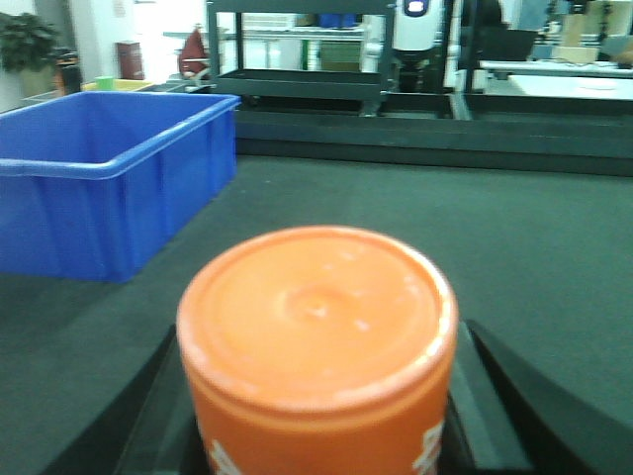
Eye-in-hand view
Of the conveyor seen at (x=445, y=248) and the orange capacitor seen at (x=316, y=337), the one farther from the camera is the conveyor.
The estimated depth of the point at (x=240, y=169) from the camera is 108 cm.
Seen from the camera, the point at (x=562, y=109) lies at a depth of 192 cm.
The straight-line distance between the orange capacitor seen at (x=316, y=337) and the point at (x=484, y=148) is 108 cm.
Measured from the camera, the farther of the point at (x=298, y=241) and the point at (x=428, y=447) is the point at (x=298, y=241).
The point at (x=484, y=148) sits 108 cm from the camera.
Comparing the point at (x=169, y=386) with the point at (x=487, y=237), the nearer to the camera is the point at (x=169, y=386).
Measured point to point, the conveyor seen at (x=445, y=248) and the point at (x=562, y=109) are 146 cm apart.
